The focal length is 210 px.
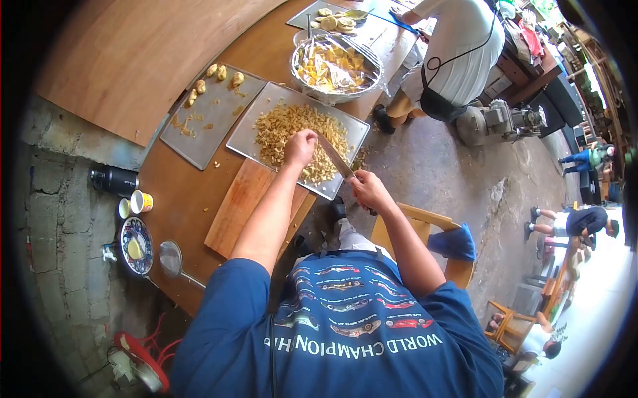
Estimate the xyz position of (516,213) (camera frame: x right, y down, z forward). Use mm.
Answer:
(2513, 183, 1853)

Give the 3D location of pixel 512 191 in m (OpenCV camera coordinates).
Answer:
(2.399, -0.115, 1.849)

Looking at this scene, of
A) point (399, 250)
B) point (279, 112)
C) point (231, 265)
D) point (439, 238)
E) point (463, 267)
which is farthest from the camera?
point (439, 238)

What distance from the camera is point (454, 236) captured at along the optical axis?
87.1 cm

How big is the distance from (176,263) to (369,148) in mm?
1496

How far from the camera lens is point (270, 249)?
376 mm

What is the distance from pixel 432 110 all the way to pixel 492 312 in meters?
2.59

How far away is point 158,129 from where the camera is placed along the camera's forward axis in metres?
0.67

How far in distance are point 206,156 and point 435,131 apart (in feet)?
5.84

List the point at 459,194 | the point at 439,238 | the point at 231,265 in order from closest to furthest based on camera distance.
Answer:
the point at 231,265 < the point at 439,238 < the point at 459,194

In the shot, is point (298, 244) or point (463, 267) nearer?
point (463, 267)

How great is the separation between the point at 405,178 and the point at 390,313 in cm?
144.3

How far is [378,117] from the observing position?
1580mm

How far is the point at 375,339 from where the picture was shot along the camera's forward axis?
208 millimetres

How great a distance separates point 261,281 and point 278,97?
2.292ft

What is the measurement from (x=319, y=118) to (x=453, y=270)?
98.7 centimetres

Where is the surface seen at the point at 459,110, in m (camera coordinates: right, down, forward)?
(0.613, -0.419, 0.745)

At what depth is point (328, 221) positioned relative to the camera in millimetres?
1544

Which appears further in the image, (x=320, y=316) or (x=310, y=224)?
(x=310, y=224)

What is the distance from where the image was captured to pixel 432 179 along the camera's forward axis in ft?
5.34

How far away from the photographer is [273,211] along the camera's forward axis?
415 millimetres

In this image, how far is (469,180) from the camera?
1.66 metres

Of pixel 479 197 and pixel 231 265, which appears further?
pixel 479 197
